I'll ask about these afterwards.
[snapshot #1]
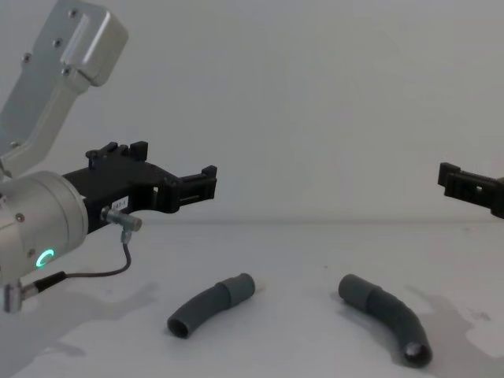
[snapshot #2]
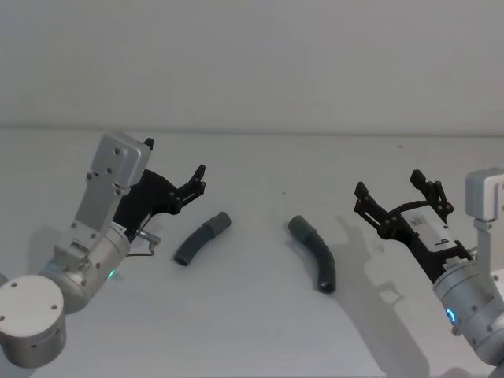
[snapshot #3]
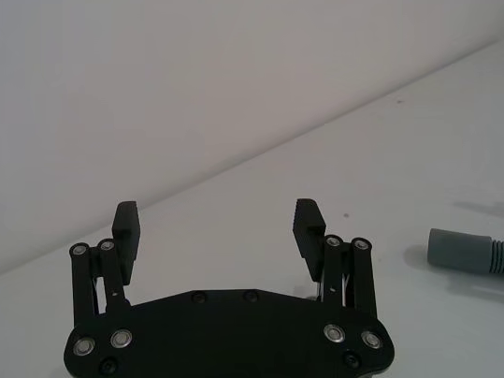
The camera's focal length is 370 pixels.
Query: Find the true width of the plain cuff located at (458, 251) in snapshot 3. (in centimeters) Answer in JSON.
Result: {"value_cm": 2.7}
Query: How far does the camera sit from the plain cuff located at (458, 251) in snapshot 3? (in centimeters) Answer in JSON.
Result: {"value_cm": 27.5}
